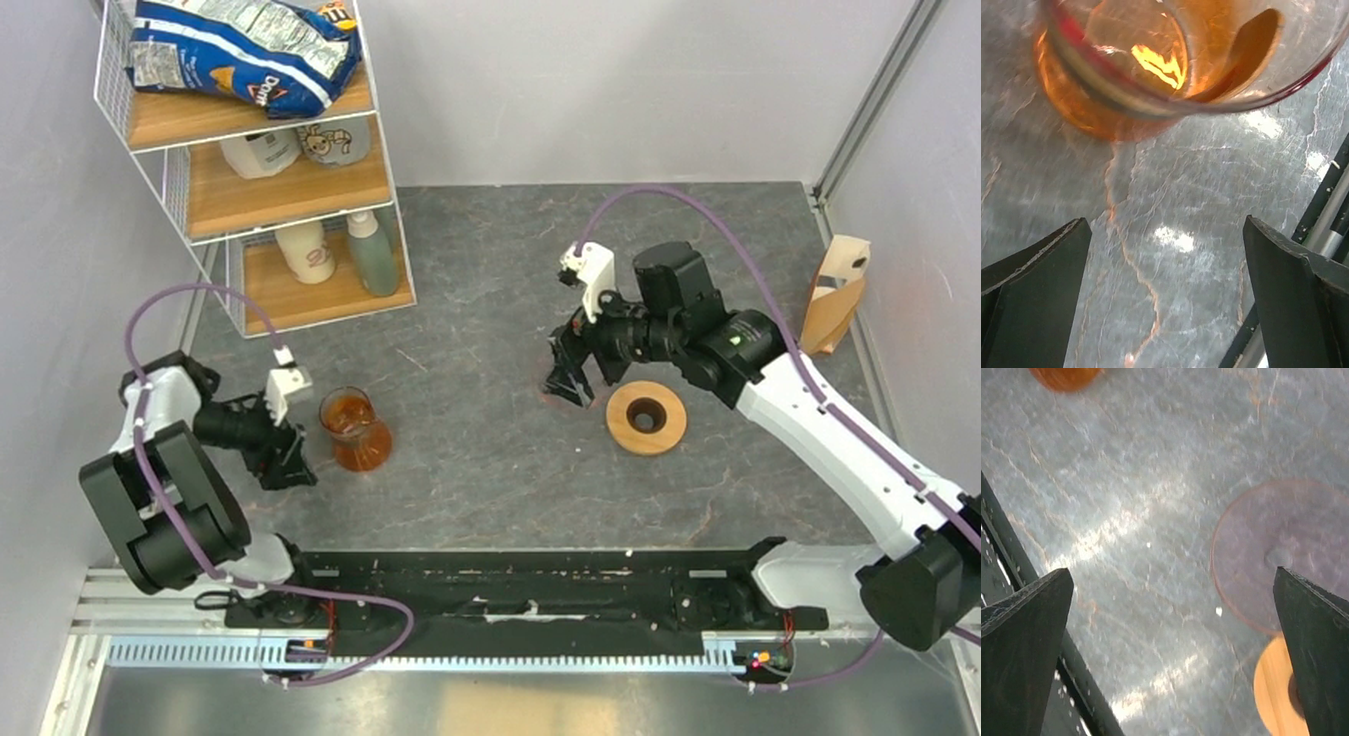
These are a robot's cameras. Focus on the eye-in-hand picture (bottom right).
Check: the dripper at (1275,690) lies to the left of the end effector? Yes or no?
no
